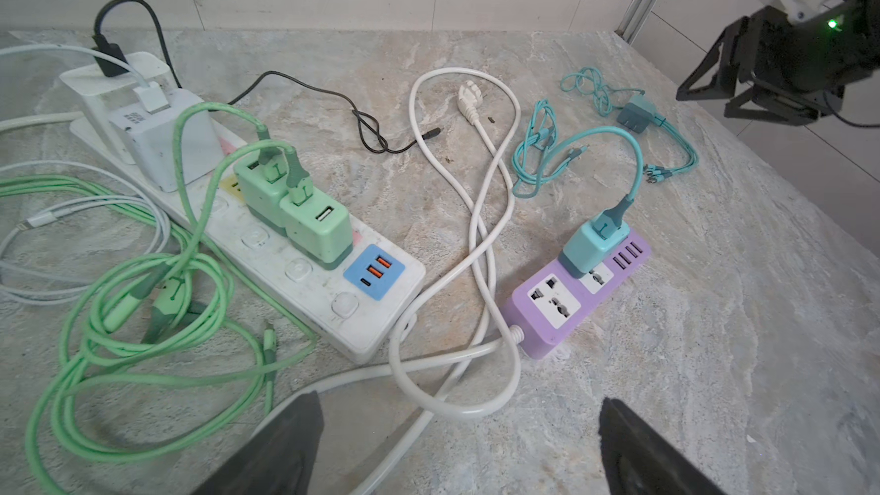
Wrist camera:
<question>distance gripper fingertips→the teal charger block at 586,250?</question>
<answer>19.4 cm</answer>
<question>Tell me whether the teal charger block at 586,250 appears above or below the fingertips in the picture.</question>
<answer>above</answer>
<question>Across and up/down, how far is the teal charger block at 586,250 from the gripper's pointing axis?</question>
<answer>right 10.1 cm, down 5.0 cm</answer>
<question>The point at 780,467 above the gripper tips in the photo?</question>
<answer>no</answer>
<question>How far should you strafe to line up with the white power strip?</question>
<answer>left 8.7 cm</answer>
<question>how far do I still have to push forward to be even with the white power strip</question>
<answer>12.0 cm</answer>
